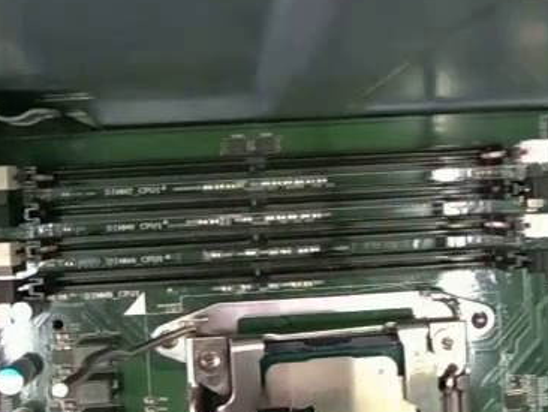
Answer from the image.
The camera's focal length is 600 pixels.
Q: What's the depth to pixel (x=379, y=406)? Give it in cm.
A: around 17.3 centimeters
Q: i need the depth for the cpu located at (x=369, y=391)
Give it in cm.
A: around 17.3 centimeters
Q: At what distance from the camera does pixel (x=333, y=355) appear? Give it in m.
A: around 0.173 meters
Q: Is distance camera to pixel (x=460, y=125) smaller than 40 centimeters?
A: yes
